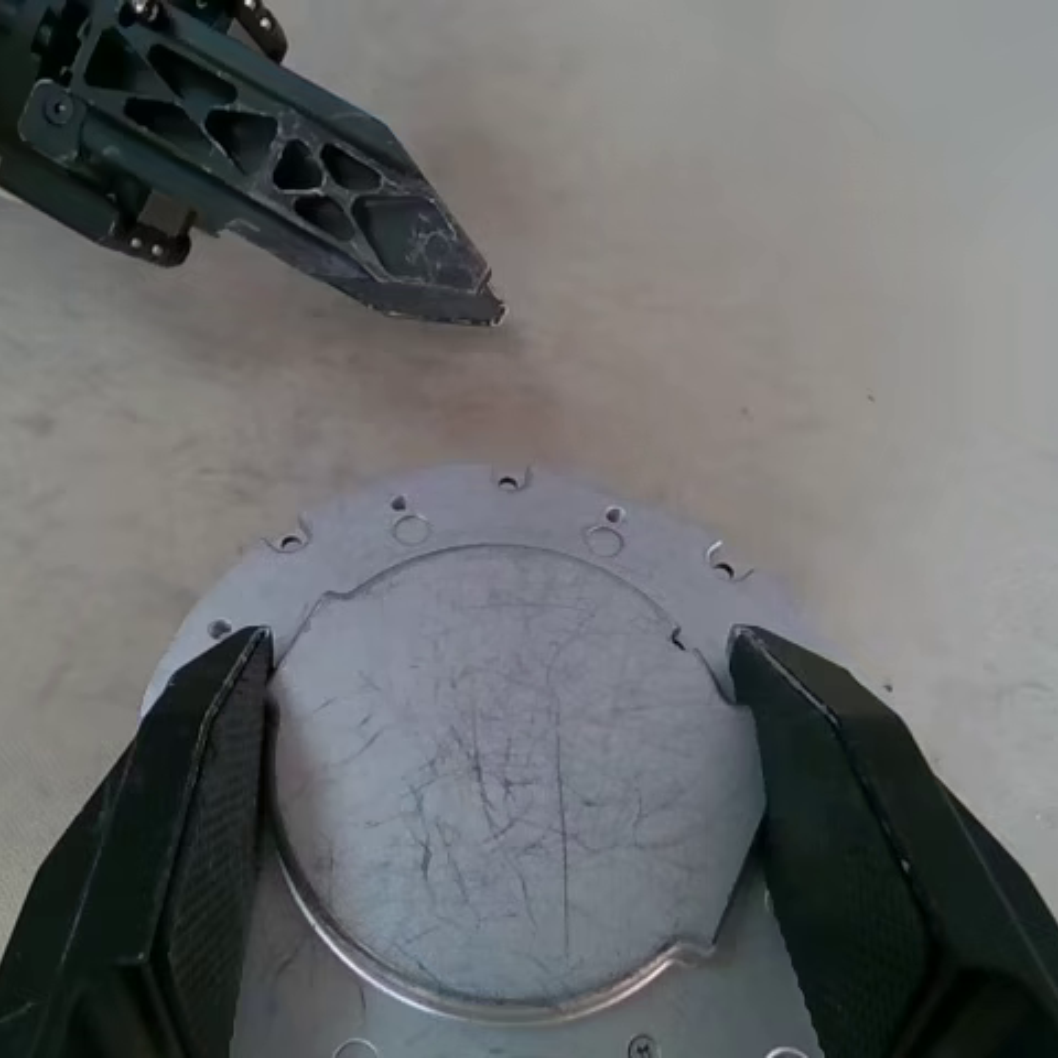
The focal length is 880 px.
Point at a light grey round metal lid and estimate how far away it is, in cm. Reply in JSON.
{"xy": [519, 776], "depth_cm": 9.5}
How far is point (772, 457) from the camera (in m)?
0.15
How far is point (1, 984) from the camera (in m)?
0.06
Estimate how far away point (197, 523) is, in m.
0.15
